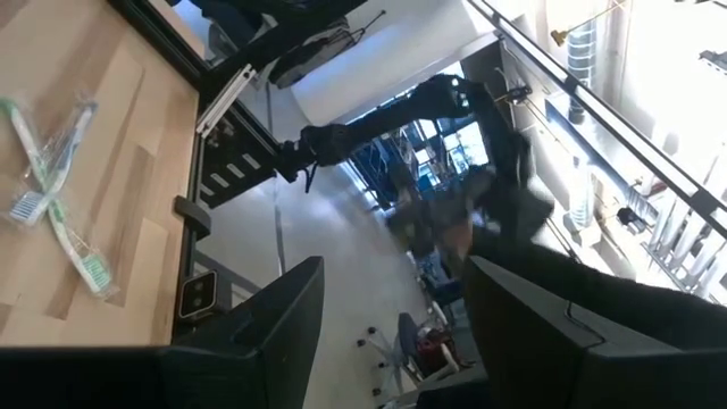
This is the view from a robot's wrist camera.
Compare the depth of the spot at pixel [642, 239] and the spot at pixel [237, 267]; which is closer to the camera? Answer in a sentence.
The spot at pixel [237, 267] is nearer.

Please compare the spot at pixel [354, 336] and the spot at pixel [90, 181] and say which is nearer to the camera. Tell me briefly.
The spot at pixel [90, 181], it seems.

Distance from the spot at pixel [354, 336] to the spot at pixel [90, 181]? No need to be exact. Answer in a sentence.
I get 2.8 metres.

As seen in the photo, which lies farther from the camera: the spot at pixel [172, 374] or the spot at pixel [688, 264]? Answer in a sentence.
The spot at pixel [688, 264], it's more distant.

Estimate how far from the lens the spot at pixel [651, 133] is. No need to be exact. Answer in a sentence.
I'd estimate 2.9 metres.

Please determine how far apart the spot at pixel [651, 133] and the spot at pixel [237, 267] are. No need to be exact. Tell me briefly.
approx 3.2 metres

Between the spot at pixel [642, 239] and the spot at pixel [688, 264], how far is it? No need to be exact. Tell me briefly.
About 0.5 metres apart.

